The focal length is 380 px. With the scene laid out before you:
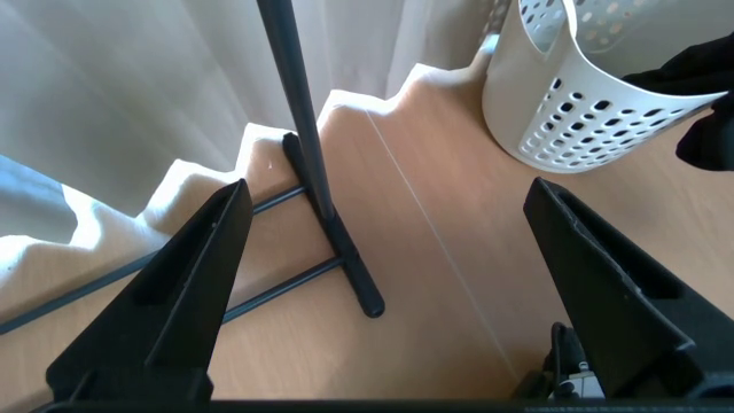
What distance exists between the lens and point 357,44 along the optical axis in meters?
0.67

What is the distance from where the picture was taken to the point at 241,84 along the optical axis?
0.65m

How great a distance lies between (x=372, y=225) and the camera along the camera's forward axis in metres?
0.74

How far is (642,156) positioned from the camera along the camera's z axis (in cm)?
80.1

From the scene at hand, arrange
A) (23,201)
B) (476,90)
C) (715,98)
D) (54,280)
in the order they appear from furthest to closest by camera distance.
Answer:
(476,90) > (54,280) > (23,201) > (715,98)

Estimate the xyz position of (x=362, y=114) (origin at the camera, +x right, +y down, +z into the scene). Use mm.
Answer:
(-1, -199, 829)

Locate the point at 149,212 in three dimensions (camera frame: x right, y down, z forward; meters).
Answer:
(-0.424, 0.016, 0.745)

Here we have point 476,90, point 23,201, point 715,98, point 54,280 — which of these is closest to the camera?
point 715,98

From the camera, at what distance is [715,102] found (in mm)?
495

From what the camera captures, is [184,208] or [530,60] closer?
[530,60]

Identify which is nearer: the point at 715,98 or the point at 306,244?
the point at 715,98

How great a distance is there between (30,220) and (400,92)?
73.2 centimetres

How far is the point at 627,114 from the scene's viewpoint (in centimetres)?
51.9

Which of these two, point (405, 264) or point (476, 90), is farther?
point (476, 90)

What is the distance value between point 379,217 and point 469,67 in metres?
0.40

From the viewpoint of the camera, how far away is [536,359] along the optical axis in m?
0.67

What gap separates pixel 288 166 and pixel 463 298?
1.417ft

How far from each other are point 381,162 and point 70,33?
53.2cm

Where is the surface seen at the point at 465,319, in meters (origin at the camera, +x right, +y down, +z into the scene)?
(0.186, 0.210, 0.686)

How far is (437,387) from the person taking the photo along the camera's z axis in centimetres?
64.9

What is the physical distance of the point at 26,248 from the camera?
0.72 metres

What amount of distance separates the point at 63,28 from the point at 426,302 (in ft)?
2.10

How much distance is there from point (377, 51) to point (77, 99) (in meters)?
0.46
